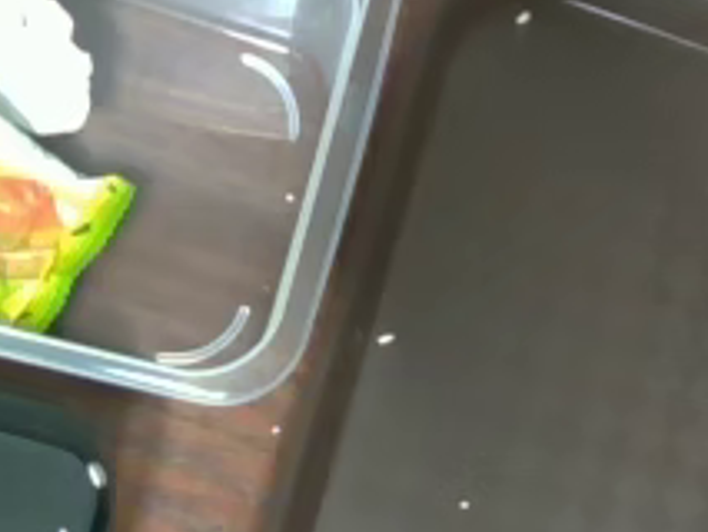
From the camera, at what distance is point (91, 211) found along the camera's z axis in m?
0.319

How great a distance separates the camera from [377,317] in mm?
336

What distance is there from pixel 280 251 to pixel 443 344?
0.058 meters

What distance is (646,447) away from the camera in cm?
33.4

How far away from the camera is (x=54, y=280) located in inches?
12.42

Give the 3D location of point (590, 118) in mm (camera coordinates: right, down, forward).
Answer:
(79, -48, 357)

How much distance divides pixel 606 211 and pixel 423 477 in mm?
105

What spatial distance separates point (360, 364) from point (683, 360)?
0.105 m

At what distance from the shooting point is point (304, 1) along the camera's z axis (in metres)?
0.336

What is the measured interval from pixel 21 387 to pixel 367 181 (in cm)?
12.0

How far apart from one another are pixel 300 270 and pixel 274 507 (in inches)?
4.03

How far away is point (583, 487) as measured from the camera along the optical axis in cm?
33.0

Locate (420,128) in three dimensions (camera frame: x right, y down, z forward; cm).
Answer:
(2.2, -4.3, 35.0)

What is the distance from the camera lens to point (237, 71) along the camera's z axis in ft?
1.141

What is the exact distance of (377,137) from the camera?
0.345 m

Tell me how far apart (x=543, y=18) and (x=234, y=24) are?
0.332 ft

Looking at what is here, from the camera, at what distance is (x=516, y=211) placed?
34.8 centimetres

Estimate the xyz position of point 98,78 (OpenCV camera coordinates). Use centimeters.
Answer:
(-7.7, -5.7, 34.3)
